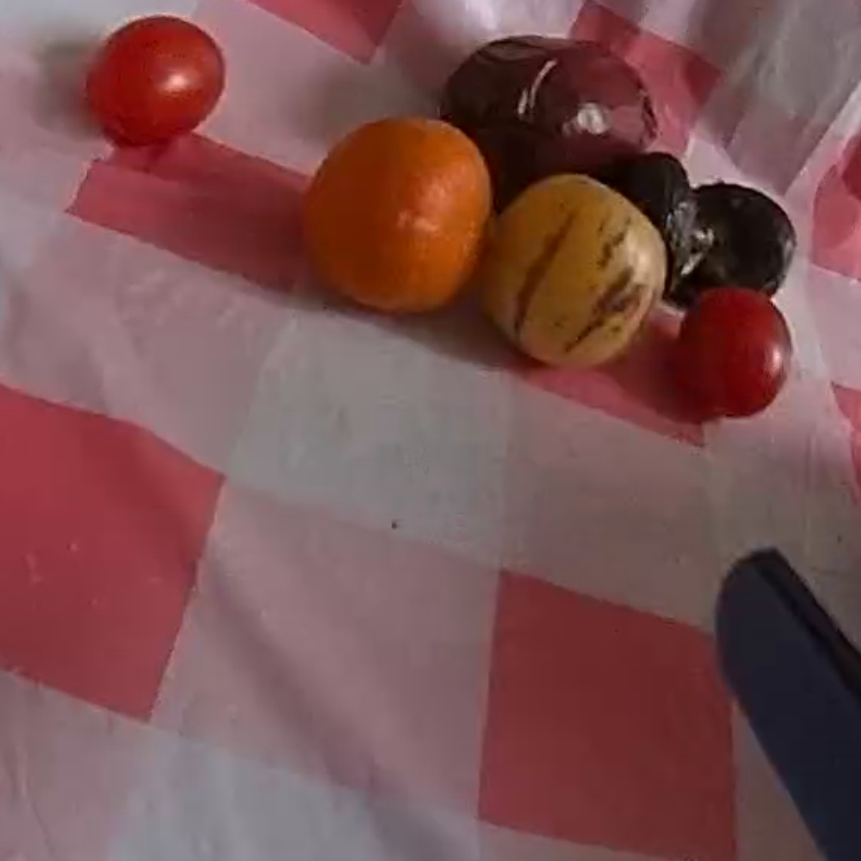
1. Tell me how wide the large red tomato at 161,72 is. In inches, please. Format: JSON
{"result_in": 1.4}
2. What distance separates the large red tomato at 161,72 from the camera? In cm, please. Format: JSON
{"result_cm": 23.2}
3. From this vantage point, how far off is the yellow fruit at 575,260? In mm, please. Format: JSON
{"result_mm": 207}
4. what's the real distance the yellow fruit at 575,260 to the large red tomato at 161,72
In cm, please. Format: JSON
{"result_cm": 11.1}
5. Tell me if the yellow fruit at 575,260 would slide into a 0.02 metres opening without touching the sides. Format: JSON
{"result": false}
